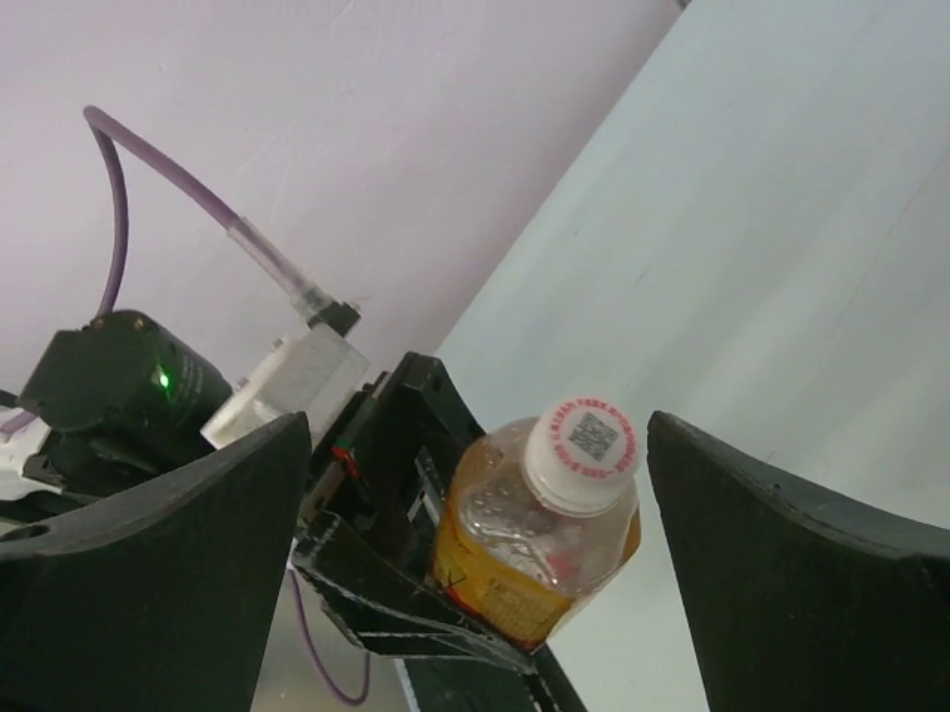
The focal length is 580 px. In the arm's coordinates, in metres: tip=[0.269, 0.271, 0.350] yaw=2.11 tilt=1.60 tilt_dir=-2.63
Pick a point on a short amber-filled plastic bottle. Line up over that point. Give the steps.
Short amber-filled plastic bottle: at (539, 527)
Spot straight below the gripper: (884, 667)
Gap right in the image ≈ -0.014 m
Gap up in the image ≈ -0.009 m, after correcting for the viewing angle (in raw pixels, the point is above the landing spot)
Image right, in the arm's axes = (cos(yaw), sin(yaw)) = (cos(2.11), sin(2.11)) = (-0.513, 0.858)
Image up, in the arm's axes = (-sin(yaw), cos(yaw)) = (-0.858, -0.513)
Move = gap right × image right + gap up × image up = -0.014 × (-0.513, 0.858) + (-0.009) × (-0.858, -0.513) = (0.015, -0.007) m
New position = tip + move = (0.269, 0.271) + (0.015, -0.007) = (0.284, 0.264) m
Length of the move = √(0.015² + (-0.007)²) = 0.017 m
Lined up already (within 0.02 m)? 0.017 < 0.02, so yes
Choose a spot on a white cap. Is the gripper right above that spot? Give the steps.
White cap: at (572, 475)
Spot straight below the gripper: (884, 667)
Gap right in the image ≈ 0.006 m, after correcting for the viewing angle (in raw pixels, the point is left of the landing spot)
Gap up in the image ≈ -0.004 m
Image right, in the arm's axes = (cos(yaw), sin(yaw)) = (cos(2.11), sin(2.11)) = (-0.513, 0.858)
Image up, in the arm's axes = (-sin(yaw), cos(yaw)) = (-0.858, -0.513)
Move = gap right × image right + gap up × image up = 0.006 × (-0.513, 0.858) + (-0.004) × (-0.858, -0.513) = (0.000, 0.007) m
New position = tip + move = (0.269, 0.271) + (0.000, 0.007) = (0.269, 0.278) m
Length of the move = √(0.000² + 0.007²) = 0.007 m
Lined up (within 0.02 m)? 0.007 < 0.02, so yes
